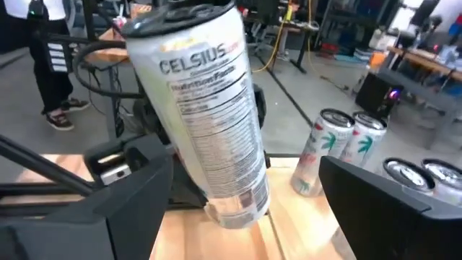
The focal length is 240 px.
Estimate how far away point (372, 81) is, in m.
3.119
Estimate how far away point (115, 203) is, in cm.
6.4
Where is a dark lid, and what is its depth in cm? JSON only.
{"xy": [405, 172], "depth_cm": 26.9}
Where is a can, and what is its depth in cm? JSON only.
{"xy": [330, 133], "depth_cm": 34.9}
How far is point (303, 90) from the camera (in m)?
3.503
